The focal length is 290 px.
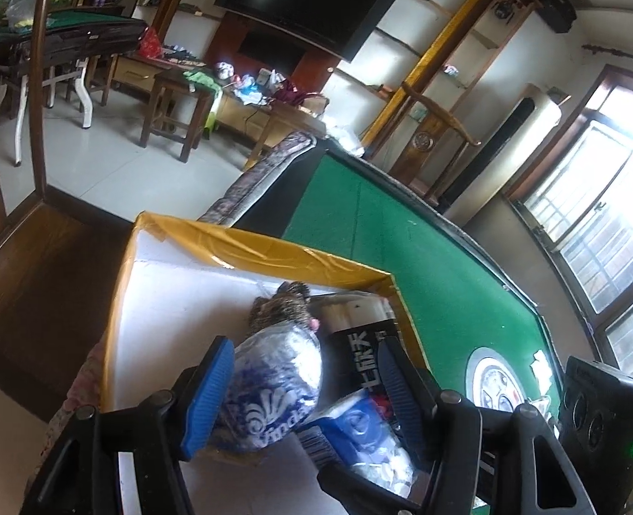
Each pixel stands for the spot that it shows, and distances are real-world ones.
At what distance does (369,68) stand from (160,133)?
1.622m

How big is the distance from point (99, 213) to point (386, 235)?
57.3 centimetres

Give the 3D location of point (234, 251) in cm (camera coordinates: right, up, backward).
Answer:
(-5.8, 0.5, -19.5)

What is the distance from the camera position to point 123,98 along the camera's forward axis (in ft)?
5.312

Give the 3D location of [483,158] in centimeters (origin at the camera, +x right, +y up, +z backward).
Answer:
(124.6, 73.6, -176.2)

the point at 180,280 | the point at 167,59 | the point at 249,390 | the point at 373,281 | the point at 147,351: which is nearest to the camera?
the point at 249,390

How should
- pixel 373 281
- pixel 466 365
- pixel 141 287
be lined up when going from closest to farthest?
pixel 141 287 < pixel 373 281 < pixel 466 365

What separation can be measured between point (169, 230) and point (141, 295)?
4.6 centimetres

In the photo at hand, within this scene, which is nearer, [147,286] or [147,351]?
[147,351]

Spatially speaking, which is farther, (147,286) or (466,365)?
(466,365)

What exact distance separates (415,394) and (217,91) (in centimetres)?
164.4

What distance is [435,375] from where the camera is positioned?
282 mm

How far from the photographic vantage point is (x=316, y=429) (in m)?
0.120

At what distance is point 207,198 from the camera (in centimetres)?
140.1

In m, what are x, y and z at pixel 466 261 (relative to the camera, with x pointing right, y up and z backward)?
(0.336, -0.006, -0.576)

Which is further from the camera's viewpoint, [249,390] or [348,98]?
[348,98]

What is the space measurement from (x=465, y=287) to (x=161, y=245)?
49.9 centimetres

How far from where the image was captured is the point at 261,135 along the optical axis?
1736 mm

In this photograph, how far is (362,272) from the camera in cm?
25.3

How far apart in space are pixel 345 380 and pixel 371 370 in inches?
0.75

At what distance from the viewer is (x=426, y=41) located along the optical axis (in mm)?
1628

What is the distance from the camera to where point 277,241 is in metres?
0.205

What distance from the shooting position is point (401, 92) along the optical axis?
1.875 meters
